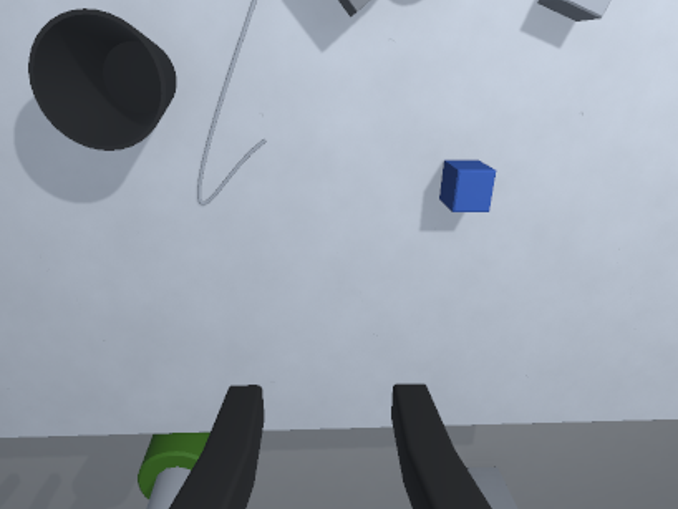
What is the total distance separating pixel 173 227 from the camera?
1.396ft

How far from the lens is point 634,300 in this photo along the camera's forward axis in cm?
49.5

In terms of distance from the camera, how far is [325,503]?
5.025ft

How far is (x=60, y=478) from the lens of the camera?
1409mm

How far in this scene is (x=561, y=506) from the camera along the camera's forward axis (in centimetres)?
161.8

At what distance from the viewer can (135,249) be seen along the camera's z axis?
16.94 inches

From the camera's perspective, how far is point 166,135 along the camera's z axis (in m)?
0.39

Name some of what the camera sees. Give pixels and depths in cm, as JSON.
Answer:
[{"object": "cup", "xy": [100, 78], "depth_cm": 36.6}]

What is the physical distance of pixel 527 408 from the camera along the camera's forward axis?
1.769ft
